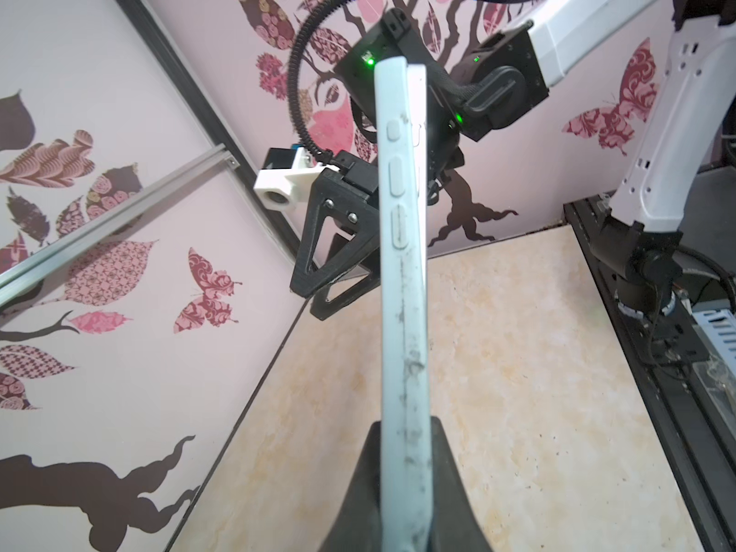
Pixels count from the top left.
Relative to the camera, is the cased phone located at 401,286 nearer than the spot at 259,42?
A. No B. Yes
B. Yes
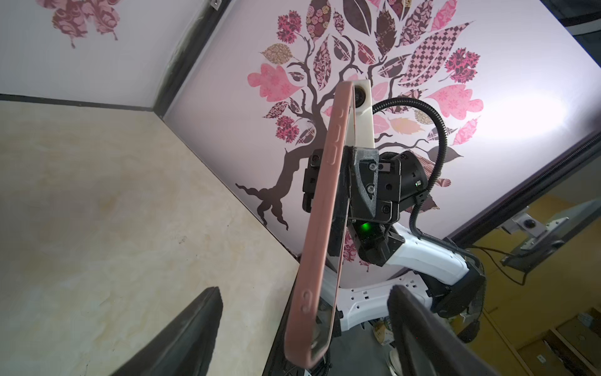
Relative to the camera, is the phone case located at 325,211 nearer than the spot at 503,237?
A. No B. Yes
B. Yes
